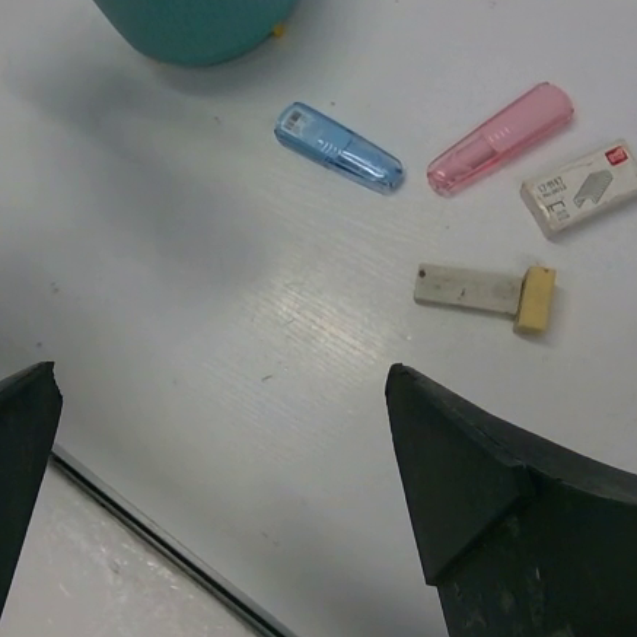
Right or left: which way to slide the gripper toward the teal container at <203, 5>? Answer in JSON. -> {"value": "left"}
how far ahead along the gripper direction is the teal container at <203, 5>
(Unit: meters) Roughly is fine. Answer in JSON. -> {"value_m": 0.26}
